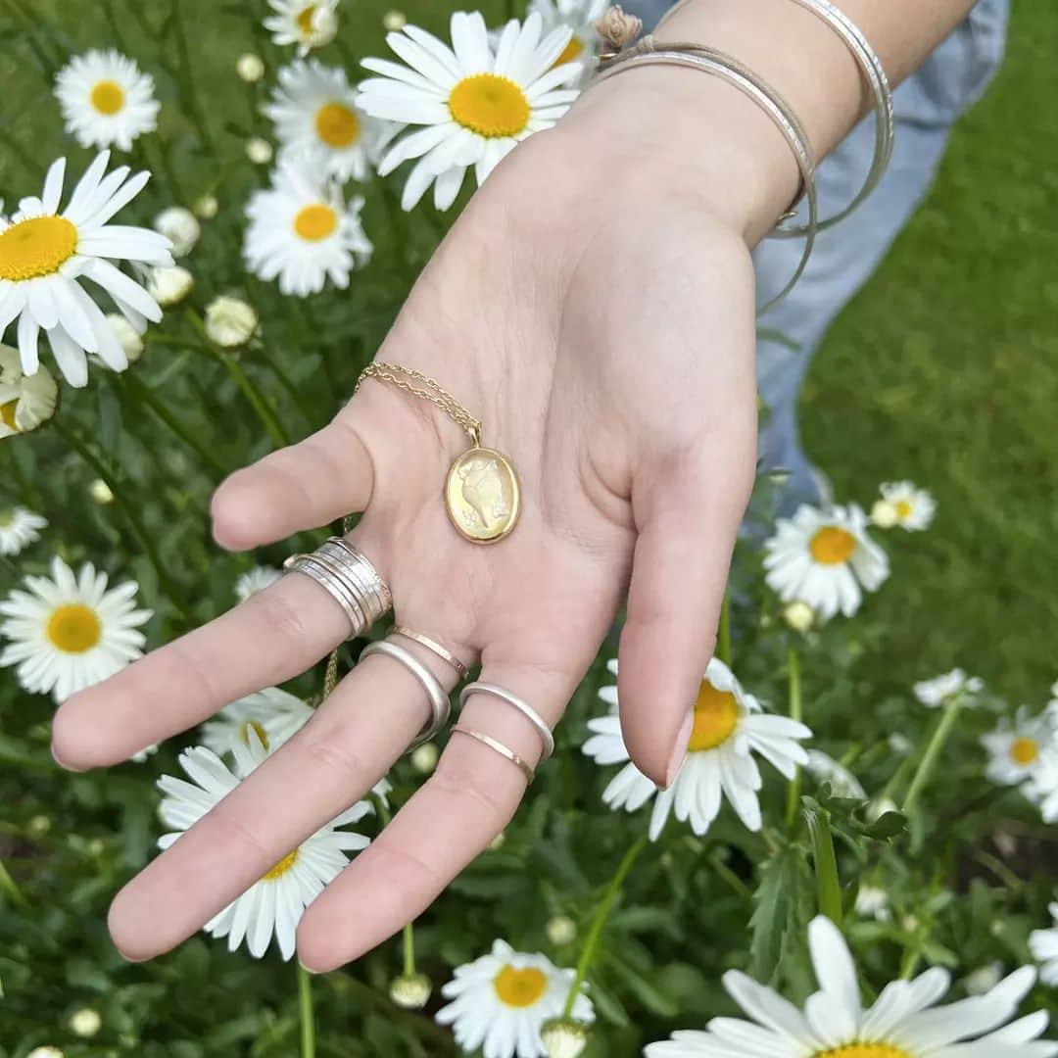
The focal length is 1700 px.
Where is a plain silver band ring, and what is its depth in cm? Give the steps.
Pixel: (423, 679)
Endpoints: (386, 639), (444, 725)
Apparent size = sqrt((444 - 386)^2 + (725 - 639)^2) = 104 px
True size ≈ 2.1 cm
Depth = focal length * true size / apparent size = 1700 * 2.1 / 104 = 34.3 cm
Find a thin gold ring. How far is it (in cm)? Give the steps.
Pixel: (499, 749)
Endpoints: (457, 724), (532, 772)
Apparent size = sqrt((532 - 457)^2 + (772 - 724)^2) = 89 px
True size ≈ 1.7 cm
Depth = focal length * true size / apparent size = 1700 * 1.7 / 89 = 32.5 cm
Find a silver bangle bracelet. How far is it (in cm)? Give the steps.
Pixel: (757, 96)
Endpoints: (649, 37), (817, 225)
Apparent size = sqrt((817 - 649)^2 + (225 - 37)^2) = 252 px
True size ≈ 5.9 cm
Depth = focal length * true size / apparent size = 1700 * 5.9 / 252 = 39.8 cm
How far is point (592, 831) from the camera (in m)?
0.422
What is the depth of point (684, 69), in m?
0.402
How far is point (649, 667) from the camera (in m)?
0.314
